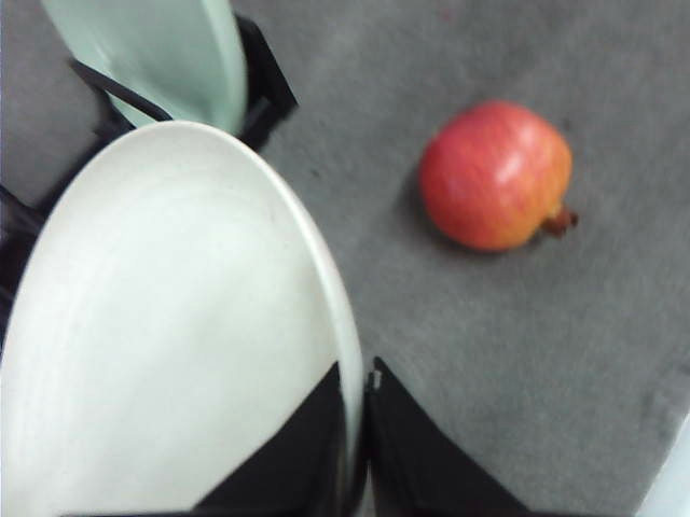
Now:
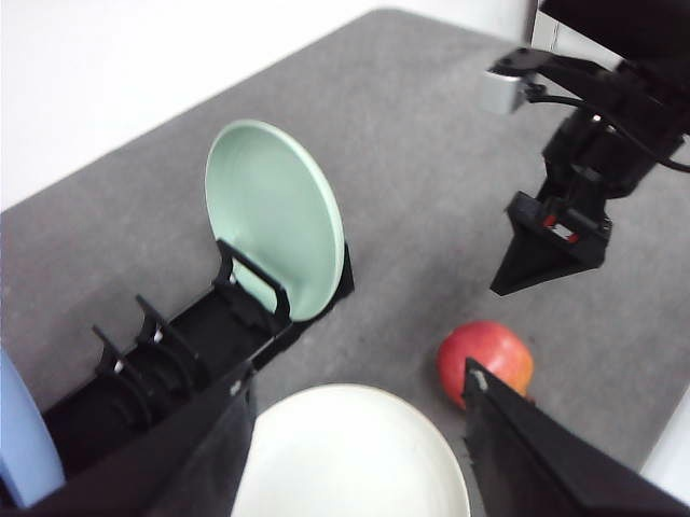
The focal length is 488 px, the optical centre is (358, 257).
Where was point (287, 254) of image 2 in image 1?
[176, 65]
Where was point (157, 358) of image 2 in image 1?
hidden
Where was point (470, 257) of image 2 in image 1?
[462, 20]
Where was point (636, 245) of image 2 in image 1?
out of view
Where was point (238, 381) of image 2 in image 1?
on the gripper
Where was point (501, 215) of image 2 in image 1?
out of view
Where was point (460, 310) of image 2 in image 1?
[454, 103]
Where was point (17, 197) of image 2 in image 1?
out of view
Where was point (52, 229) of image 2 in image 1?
out of view
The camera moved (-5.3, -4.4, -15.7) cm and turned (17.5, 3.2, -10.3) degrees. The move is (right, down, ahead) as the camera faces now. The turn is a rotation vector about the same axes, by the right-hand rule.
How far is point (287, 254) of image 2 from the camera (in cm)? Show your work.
Same point in image 1: (176, 65)
Lens distortion: small
With the camera's turn undone = (176, 65) rotated by (-17.5, -3.2, 10.3) degrees = (182, 191)
Parallax in x = 182 − 287 = -105 px
Pixels from centre = 182 − 358 = -176 px
Depth = (focal length × move right − pixels from centre × move ahead) ÷ parallax = (488 × (-5.3) − (-176) × (-15.7)) ÷ (-105) = (-2586.4 − 2763.2) ÷ (-105) = -5349.6 ÷ (-105) = 50.9 cm
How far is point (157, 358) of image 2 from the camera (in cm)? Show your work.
Same point in image 1: hidden, so can't triangulate
Depth ≈ 48.8 cm
